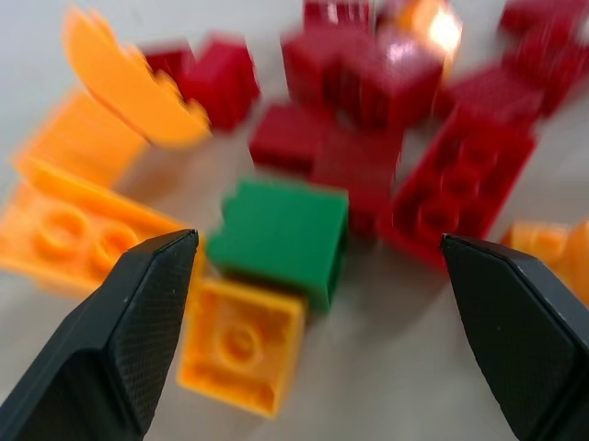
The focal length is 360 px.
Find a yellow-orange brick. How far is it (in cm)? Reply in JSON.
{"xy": [241, 354], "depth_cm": 10.6}
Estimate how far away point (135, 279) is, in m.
0.067
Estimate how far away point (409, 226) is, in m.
0.123
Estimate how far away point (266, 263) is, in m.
0.107
